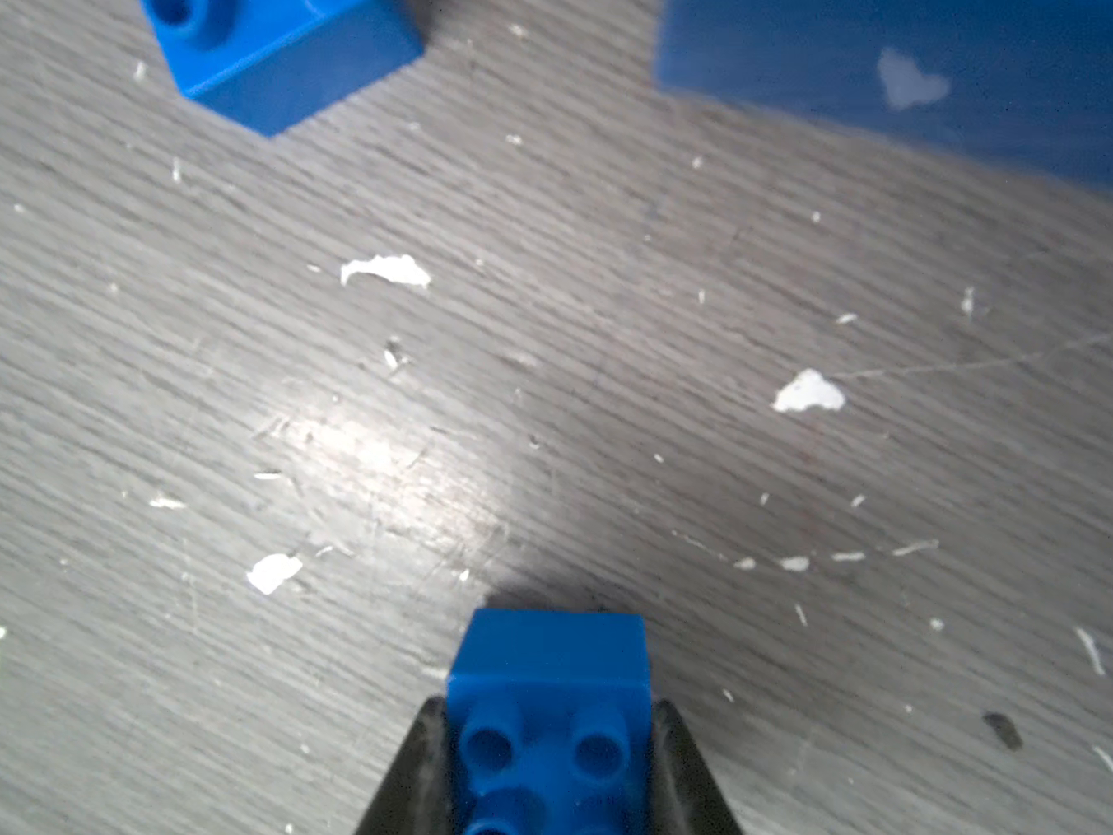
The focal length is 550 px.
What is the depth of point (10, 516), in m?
0.113
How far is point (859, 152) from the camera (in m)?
0.085
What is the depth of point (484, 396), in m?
0.098
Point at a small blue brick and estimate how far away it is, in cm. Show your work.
Location: (550, 678)
Edges: (450, 740), (647, 747)
Apparent size = √((647 - 450)² + (747 - 740)²) = 197 px
True size ≈ 2.9 cm
Depth = focal length × true size / apparent size = 550 × 2.9 / 197 = 8.1 cm
